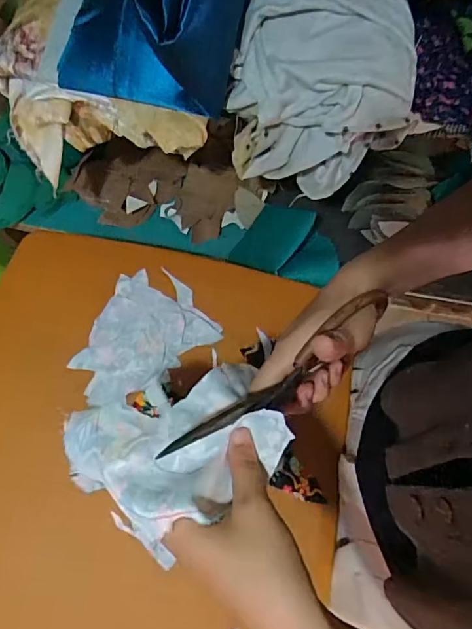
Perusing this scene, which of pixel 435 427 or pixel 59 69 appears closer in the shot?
pixel 435 427

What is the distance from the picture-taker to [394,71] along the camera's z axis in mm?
433

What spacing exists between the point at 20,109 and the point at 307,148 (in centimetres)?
32.8

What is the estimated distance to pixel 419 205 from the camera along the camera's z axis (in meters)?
0.707

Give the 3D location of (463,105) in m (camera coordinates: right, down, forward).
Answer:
(0.227, -0.209, 0.455)

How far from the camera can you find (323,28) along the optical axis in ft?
1.400

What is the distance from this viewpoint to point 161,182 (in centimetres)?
75.6

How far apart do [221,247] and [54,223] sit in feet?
0.933

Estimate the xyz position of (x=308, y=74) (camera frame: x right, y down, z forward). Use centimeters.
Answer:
(7.0, -22.9, 42.9)

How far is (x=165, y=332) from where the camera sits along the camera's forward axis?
1.910 feet

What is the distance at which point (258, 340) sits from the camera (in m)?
0.583

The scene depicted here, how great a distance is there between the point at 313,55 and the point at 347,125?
73mm

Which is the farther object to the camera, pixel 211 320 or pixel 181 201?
pixel 181 201

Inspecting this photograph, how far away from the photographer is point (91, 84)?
0.463 m

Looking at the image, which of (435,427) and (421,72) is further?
(421,72)

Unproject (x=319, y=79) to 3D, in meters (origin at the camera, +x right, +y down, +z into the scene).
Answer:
(0.079, -0.223, 0.426)

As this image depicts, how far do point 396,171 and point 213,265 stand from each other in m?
0.321

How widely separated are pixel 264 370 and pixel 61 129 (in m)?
0.385

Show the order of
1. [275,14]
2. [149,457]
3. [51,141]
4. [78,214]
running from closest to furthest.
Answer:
1. [149,457]
2. [275,14]
3. [51,141]
4. [78,214]

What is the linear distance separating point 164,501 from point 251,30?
430mm

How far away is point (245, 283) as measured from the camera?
60.2 cm

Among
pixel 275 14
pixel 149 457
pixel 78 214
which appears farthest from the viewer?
pixel 78 214

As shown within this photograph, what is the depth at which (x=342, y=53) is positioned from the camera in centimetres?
42.0
